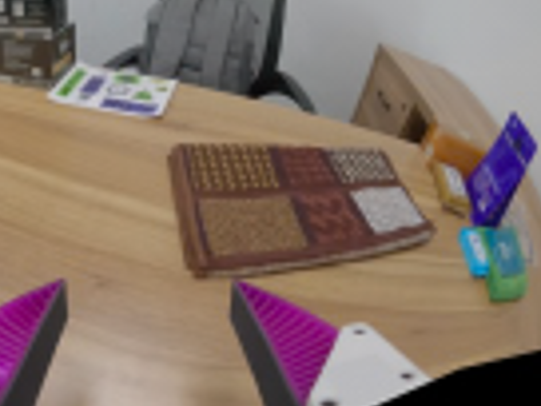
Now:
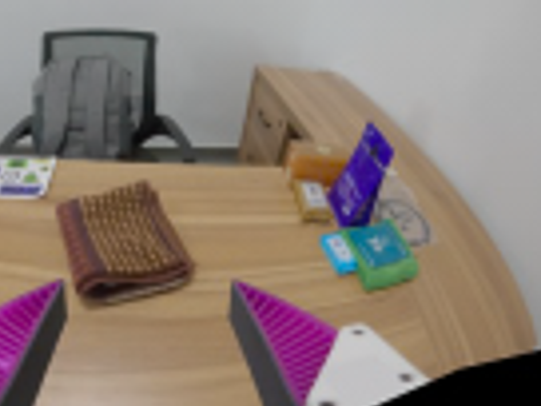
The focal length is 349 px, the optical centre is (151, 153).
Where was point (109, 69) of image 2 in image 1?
[236, 9]
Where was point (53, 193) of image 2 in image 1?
[170, 116]
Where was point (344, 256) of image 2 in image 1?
[479, 257]
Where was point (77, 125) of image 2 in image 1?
[193, 62]
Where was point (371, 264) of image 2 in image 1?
[501, 272]
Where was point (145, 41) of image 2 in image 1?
out of view
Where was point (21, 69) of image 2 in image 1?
[129, 6]
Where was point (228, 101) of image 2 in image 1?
[341, 79]
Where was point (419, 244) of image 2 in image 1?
[526, 263]
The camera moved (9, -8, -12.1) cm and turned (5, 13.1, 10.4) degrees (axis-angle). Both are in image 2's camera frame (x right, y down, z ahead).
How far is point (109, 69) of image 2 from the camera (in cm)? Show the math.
Match in image 1: (236, 9)
Lens distortion: too large to triangulate
Depth ≈ 110.3 cm
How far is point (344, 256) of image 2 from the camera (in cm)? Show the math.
Match in image 1: (479, 257)
Lens distortion: too large to triangulate
Depth ≈ 51.8 cm
